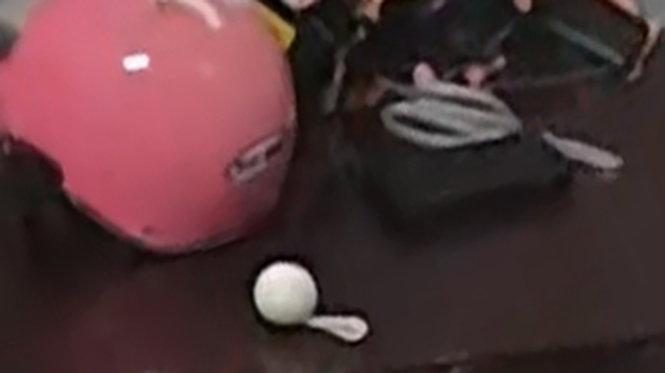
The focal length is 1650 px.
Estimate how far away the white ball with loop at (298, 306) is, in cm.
115.0
